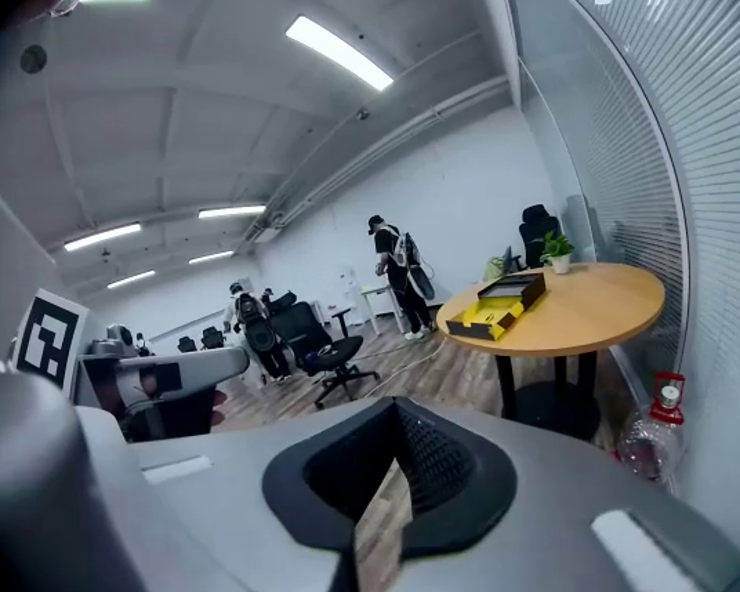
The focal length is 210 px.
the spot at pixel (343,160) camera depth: 361.9 cm
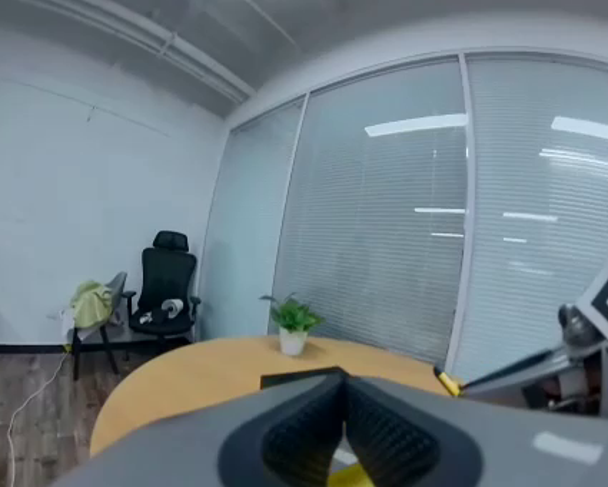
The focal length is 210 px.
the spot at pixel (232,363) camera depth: 58.9 cm
